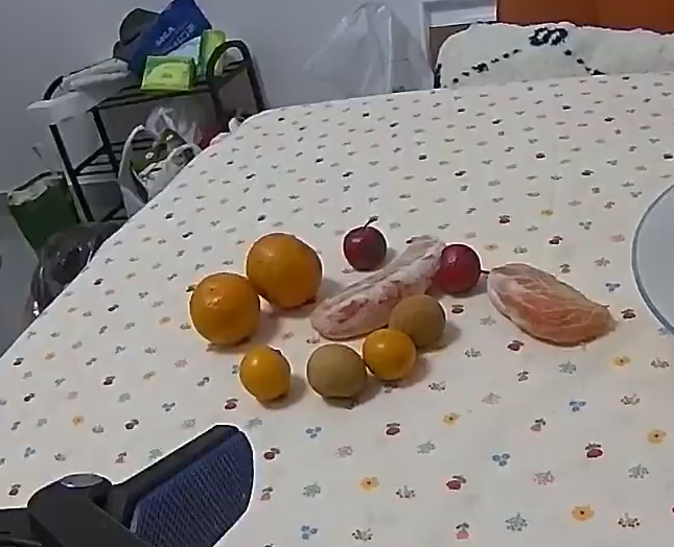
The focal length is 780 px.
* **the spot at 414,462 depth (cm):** 32
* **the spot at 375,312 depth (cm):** 39
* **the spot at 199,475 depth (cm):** 11
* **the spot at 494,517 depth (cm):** 28
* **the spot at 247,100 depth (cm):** 213
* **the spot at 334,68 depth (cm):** 177
